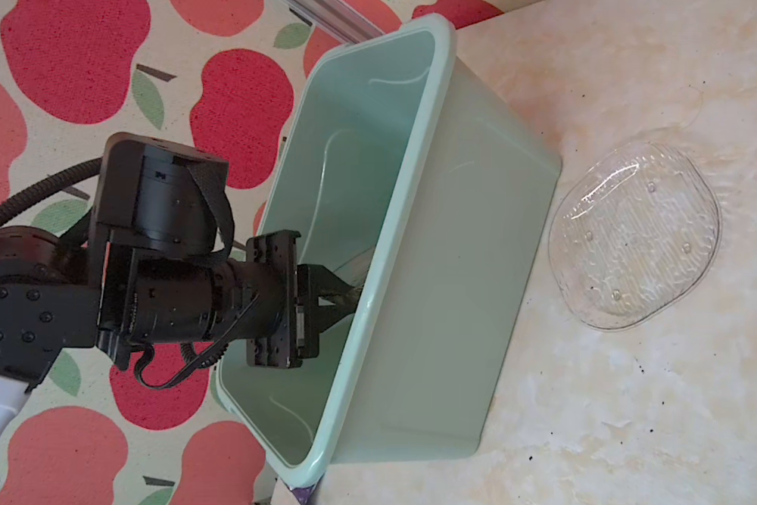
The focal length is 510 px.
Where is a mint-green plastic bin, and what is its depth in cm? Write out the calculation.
Location: (417, 173)
Edge pixels: (329, 464), (454, 54)
Apparent size = sqrt((454 - 329)^2 + (464 - 54)^2) = 429 px
True size: about 29.6 cm
Distance = focal length * true size / apparent size = 510 * 29.6 / 429 = 35.2 cm
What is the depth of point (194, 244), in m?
0.326
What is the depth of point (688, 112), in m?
0.429
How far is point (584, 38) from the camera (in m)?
0.536
